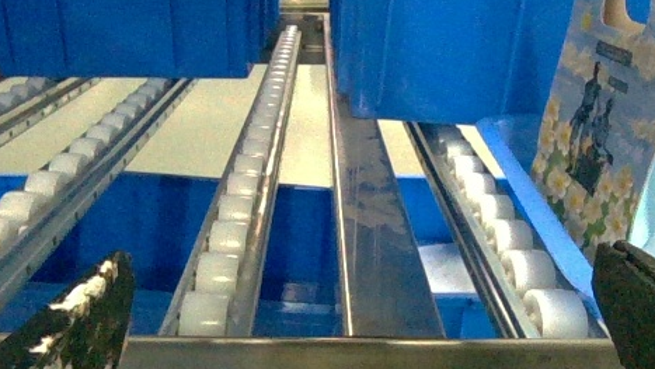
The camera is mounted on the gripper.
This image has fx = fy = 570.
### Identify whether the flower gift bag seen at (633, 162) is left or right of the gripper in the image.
right

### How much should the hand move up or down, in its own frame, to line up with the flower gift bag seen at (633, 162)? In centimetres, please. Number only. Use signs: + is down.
7.1

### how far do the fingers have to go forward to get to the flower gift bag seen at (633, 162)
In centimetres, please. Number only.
14.3

